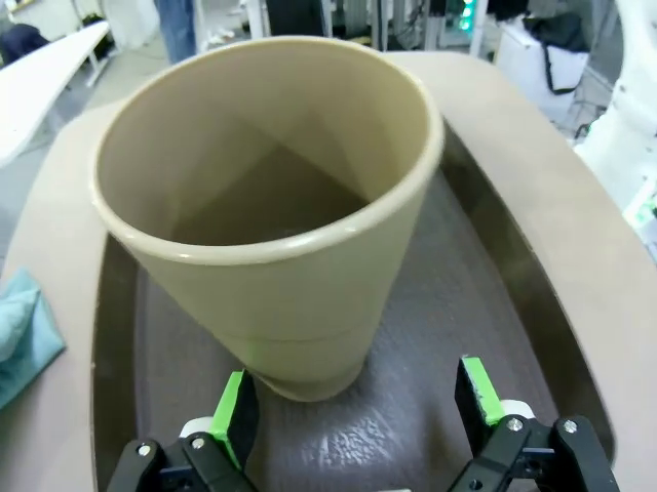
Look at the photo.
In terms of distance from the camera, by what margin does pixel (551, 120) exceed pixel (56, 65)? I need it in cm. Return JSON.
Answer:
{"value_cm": 126.5}
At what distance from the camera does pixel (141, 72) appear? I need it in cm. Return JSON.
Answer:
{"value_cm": 250.9}
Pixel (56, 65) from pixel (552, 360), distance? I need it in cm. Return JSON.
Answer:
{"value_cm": 97.8}
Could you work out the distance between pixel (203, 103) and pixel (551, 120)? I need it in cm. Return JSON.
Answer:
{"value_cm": 234.9}
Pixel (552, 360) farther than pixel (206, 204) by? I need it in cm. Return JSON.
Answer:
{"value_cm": 6.8}
